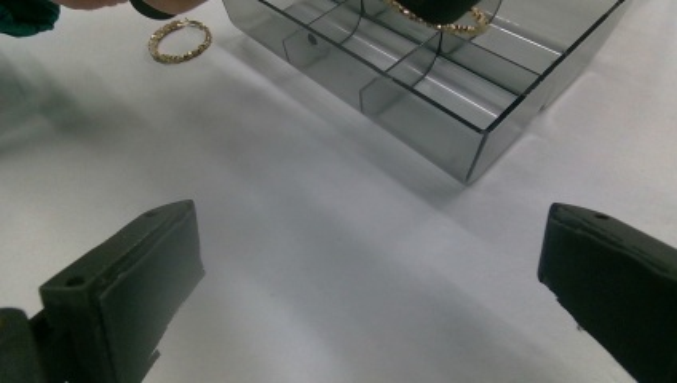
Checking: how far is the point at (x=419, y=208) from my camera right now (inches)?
6.1 in
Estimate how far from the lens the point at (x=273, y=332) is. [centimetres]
13.4 cm
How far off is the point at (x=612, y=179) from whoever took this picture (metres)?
0.153 m
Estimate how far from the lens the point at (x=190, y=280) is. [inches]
3.4 in
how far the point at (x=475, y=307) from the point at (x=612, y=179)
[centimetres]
8.8 cm
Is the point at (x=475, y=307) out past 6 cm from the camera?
yep
